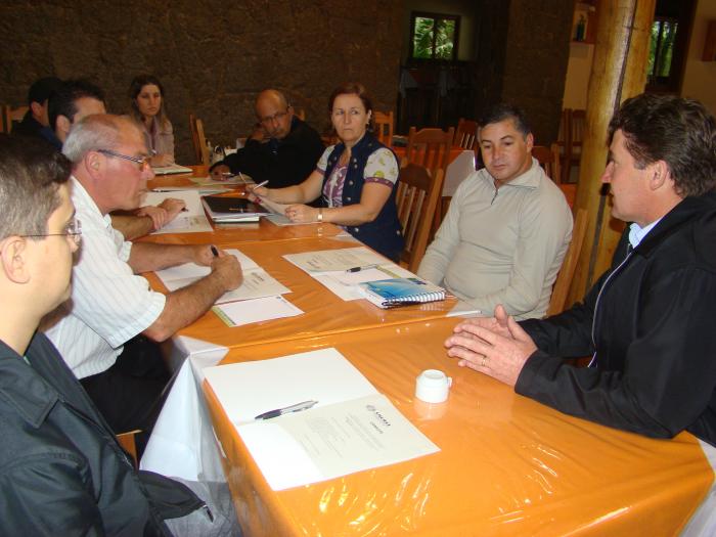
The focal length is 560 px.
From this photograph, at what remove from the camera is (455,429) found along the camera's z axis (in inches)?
37.6

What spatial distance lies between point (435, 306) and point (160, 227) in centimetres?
132

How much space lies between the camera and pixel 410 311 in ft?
4.79

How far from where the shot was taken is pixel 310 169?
3373mm

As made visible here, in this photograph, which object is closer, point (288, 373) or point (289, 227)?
point (288, 373)

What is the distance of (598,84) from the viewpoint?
221cm

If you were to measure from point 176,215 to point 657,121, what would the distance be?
1.91 meters

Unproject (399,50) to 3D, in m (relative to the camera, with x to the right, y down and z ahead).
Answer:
(0.46, -2.41, 6.24)

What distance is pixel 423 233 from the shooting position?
2471 millimetres

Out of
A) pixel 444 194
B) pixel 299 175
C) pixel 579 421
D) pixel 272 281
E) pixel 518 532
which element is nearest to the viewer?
pixel 518 532

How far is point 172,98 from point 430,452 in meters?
5.25

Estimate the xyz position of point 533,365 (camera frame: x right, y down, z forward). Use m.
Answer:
(0.33, 0.18, 1.06)

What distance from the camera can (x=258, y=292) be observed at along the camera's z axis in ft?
5.16

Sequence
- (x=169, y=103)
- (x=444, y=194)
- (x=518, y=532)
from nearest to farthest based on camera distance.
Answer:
1. (x=518, y=532)
2. (x=444, y=194)
3. (x=169, y=103)

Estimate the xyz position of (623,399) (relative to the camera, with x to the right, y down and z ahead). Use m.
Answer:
(0.46, 0.23, 0.97)

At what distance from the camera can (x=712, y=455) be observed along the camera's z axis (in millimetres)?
929

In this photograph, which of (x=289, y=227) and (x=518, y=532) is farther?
(x=289, y=227)

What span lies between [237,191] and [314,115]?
3.24m

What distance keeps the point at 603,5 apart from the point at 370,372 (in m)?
1.83

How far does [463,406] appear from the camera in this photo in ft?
3.38

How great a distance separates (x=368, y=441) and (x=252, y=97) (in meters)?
5.36

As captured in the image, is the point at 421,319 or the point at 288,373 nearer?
the point at 288,373

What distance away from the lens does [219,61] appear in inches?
216
